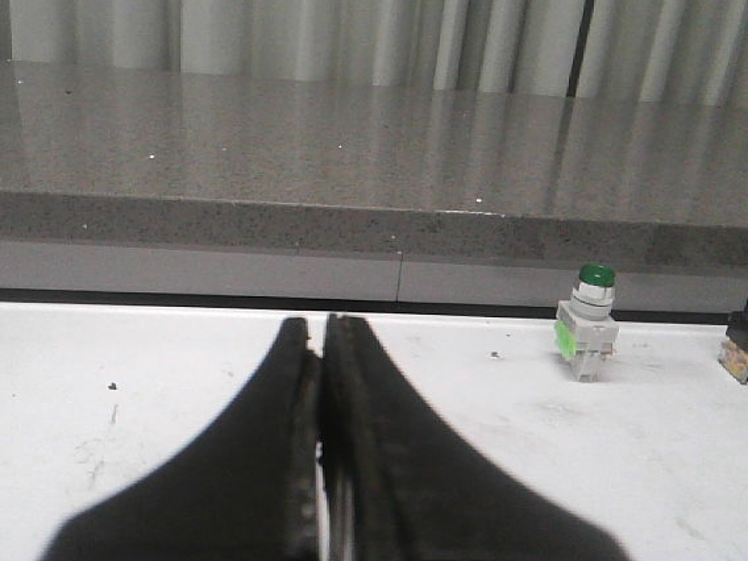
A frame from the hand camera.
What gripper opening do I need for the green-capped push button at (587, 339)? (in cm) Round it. 4 cm.
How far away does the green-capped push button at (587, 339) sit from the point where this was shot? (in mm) 457 mm.
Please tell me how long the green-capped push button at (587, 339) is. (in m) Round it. 0.08 m.
